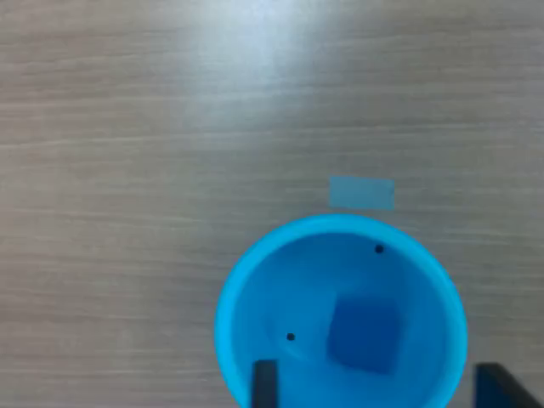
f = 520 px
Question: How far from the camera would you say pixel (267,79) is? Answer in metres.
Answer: Roughly 0.273 meters.

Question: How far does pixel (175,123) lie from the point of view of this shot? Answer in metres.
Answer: Around 0.281 meters.

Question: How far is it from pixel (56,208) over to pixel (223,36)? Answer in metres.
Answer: ~0.133 meters

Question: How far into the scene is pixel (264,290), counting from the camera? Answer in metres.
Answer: Estimated at 0.265 meters.

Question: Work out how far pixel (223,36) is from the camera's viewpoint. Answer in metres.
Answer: That's 0.273 meters.

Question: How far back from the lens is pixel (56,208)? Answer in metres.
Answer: 0.294 meters, roughly.

